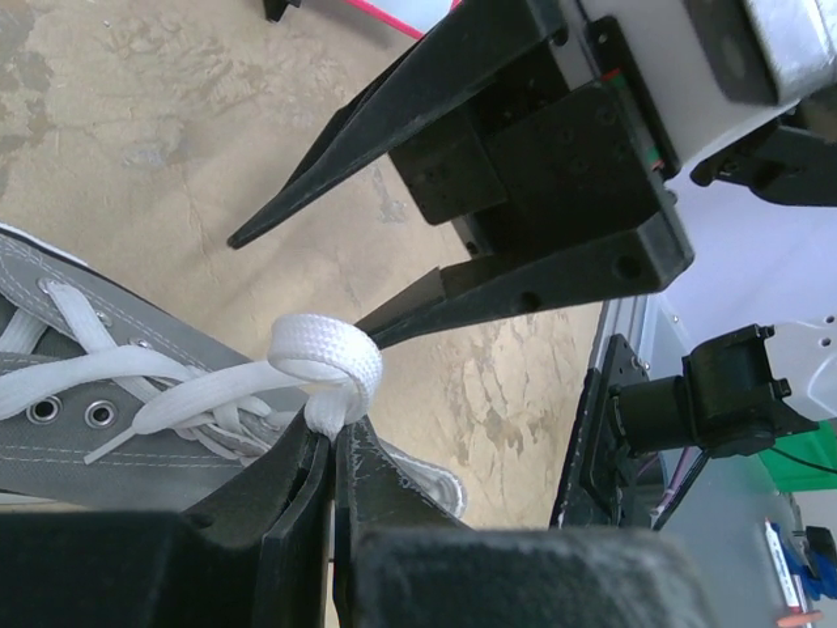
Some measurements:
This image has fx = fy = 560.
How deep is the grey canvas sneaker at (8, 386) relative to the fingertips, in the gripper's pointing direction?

0.008 meters.

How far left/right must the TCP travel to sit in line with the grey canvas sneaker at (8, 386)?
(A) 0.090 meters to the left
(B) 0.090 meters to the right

A

